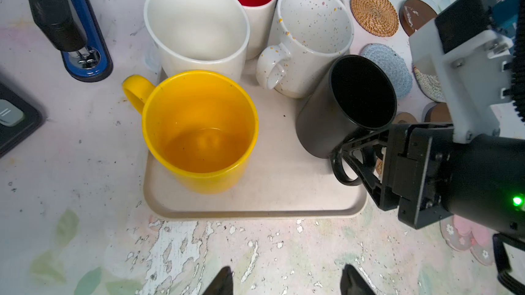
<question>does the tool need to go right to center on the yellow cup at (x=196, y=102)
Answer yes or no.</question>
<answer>no</answer>
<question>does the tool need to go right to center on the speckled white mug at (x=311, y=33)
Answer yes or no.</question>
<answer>yes</answer>
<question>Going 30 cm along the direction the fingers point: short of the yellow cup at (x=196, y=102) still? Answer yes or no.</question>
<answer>no</answer>
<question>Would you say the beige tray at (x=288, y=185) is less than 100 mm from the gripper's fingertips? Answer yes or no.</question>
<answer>no</answer>
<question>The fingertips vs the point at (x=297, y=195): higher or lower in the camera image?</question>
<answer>lower</answer>
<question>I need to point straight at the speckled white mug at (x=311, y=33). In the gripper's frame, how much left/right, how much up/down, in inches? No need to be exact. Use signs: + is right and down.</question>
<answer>[2, -4]</answer>
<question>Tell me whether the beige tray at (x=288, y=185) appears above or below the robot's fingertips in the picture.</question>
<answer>above</answer>
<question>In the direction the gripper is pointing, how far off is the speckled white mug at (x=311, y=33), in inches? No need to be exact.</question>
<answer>10</answer>
